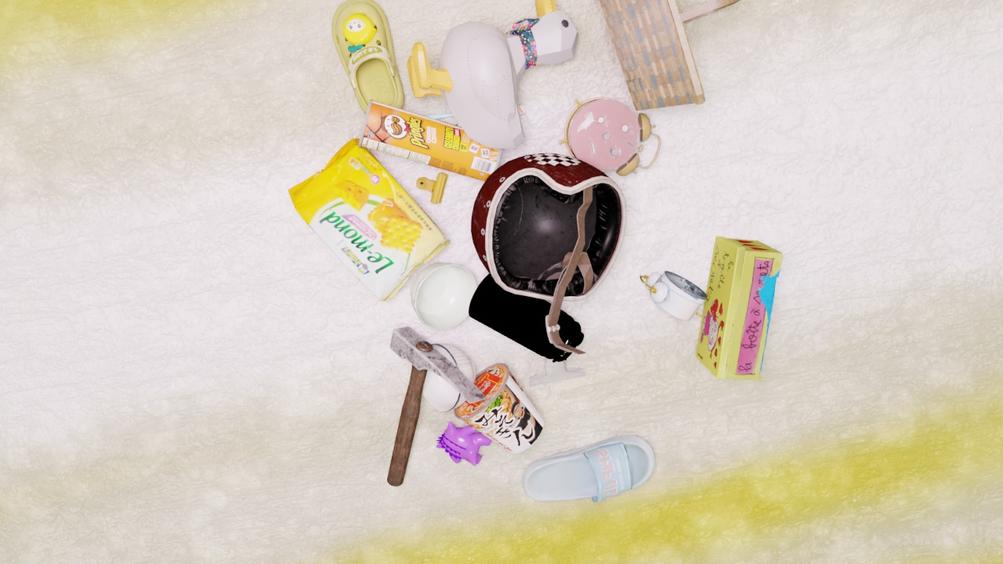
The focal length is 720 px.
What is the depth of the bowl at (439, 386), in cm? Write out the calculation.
Edge pixels: (457, 346), (442, 412)
Real size across the view ≈ 11.6 cm
Size in the image = √((457 - 442)² + (412 - 346)²) = 68 px
Distance from the camera = focal length · real size / size in the image = 720 · 11.6 / 68 = 122.8 cm
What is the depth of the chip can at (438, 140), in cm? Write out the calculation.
Edge pixels: (365, 123), (500, 163)
Real size across the view ≈ 22.3 cm
Size in the image = √((500 - 365)² + (163 - 123)²) = 141 px
Distance from the camera = focal length · real size / size in the image = 720 · 22.3 / 141 = 113.9 cm
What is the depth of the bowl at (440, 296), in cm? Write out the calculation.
Edge pixels: (444, 262), (444, 330)
Real size across the view ≈ 11.4 cm
Size in the image = 330 - 262 = 68 px
Distance from the camera = focal length · real size / size in the image = 720 · 11.4 / 68 = 120.7 cm
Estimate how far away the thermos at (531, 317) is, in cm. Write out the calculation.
Edge pixels: (475, 290), (579, 345)
Real size across the view ≈ 19.7 cm
Size in the image = √((579 - 475)² + (345 - 290)²) = 118 px
Distance from the camera = focal length · real size / size in the image = 720 · 19.7 / 118 = 120.2 cm
